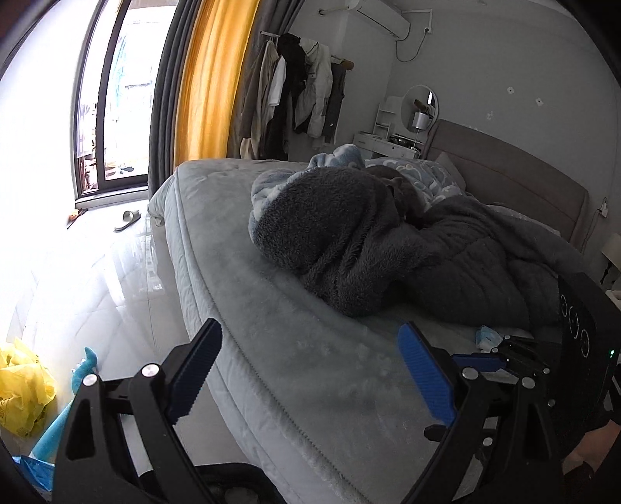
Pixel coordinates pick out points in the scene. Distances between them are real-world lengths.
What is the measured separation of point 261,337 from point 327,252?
13.7 centimetres

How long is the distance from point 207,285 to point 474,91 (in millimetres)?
2530

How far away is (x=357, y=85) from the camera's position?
194.5 centimetres

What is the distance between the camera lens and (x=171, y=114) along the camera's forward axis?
1.19 metres

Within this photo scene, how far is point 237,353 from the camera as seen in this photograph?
0.812 ft

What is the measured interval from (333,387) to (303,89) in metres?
1.92

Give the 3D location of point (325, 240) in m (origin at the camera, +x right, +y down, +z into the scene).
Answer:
(0.022, -0.021, 0.310)

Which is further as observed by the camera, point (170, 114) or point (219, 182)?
point (170, 114)

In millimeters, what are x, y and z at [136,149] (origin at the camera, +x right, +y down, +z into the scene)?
(-1452, -905, 1464)

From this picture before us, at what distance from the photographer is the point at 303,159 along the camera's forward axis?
2087 mm

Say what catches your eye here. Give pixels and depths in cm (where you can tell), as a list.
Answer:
- slipper (128, 219): 120.5 cm
- dark fleece blanket (349, 248): 30.6 cm
- crumpled light-blue wrapper (488, 336): 29.1 cm
- grey cat (396, 190)
- grey bed (303, 349): 25.4 cm

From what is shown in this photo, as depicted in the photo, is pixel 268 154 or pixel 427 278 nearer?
pixel 427 278

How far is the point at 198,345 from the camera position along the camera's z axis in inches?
3.38

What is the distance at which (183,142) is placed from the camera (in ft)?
4.49

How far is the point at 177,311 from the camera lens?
774mm

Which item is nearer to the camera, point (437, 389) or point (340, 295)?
point (437, 389)

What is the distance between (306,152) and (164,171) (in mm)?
1258

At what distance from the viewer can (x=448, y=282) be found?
297mm
